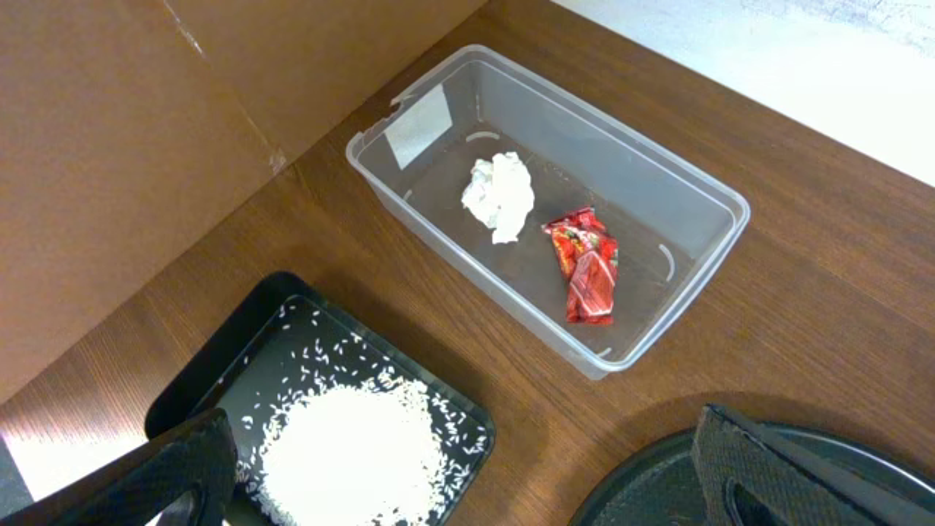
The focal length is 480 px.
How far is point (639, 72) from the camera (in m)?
0.575
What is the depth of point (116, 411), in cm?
45.7
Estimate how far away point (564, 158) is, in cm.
50.6
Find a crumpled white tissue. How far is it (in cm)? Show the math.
Position in the image: (498, 193)
Endpoints: (484, 224), (518, 156)
Span in the image = √((518 - 484)² + (224 - 156)²) = 76 px
Physical span ≈ 7.8 cm
Distance from the camera = focal length × physical span / span in the image = 480 × 7.8 / 76 = 49.3 cm
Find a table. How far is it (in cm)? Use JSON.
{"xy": [818, 322], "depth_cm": 42.1}
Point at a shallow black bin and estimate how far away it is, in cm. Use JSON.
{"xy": [240, 358], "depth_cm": 45.9}
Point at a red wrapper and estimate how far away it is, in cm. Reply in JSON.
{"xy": [586, 263], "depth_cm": 43.4}
